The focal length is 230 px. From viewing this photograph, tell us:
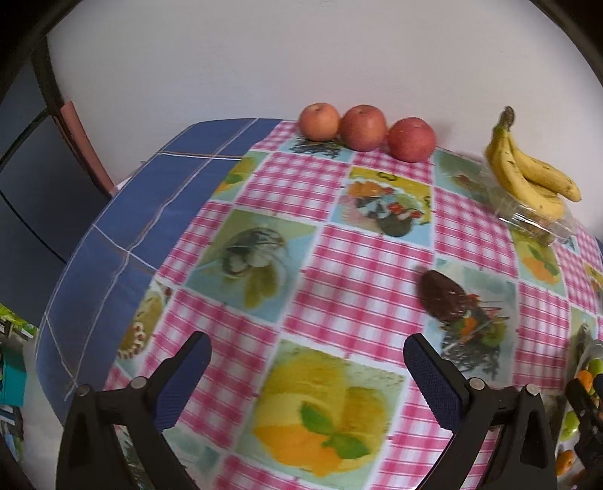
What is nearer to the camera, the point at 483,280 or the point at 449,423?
the point at 449,423

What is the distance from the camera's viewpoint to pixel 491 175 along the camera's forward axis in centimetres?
21.9

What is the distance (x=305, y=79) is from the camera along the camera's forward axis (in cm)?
32.7

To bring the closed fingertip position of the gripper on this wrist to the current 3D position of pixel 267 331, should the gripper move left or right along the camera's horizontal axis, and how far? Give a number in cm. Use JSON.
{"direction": "left", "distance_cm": 3.3}

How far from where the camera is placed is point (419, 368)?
0.087m

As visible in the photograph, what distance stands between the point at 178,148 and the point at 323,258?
428 millimetres

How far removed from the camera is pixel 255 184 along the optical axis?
0.294 meters

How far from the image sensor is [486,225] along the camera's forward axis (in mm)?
232

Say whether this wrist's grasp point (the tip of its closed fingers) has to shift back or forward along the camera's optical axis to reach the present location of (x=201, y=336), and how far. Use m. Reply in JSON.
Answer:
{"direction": "back", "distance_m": 0.038}

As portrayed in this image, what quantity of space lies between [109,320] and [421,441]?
364 mm

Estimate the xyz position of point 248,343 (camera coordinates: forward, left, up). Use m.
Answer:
(0.192, 0.050, -0.070)

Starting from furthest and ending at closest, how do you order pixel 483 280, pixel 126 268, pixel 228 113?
pixel 228 113, pixel 126 268, pixel 483 280

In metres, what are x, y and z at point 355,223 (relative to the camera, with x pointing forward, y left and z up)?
(0.246, -0.055, 0.046)

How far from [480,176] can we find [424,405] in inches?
14.12

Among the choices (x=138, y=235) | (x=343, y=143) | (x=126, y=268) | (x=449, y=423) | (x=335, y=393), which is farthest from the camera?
(x=343, y=143)

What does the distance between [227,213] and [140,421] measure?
0.858 feet

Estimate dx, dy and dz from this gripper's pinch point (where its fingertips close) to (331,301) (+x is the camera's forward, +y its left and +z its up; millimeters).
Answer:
(77, -24, 2)

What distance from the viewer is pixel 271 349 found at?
0.619 ft

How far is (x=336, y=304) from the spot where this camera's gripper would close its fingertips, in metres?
0.080

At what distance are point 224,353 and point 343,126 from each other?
1.113 ft

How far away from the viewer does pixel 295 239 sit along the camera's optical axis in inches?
9.63

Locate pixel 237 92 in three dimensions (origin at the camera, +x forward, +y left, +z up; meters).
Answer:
(0.384, 0.148, 0.376)

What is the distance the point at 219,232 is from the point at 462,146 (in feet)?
1.415

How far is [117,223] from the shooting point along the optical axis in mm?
304

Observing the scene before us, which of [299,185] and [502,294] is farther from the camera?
[299,185]

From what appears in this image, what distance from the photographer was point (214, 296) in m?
0.218

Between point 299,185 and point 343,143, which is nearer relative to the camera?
point 299,185
